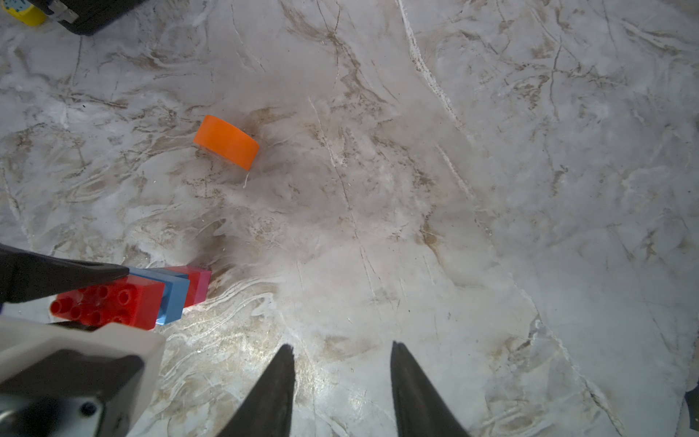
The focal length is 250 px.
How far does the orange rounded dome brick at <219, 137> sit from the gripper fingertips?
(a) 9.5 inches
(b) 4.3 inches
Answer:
(a)
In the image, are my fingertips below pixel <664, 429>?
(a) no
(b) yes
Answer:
(a)
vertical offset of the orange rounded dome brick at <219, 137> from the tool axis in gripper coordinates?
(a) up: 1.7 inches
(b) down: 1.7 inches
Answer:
(a)
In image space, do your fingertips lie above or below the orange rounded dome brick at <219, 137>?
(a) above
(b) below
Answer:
(b)
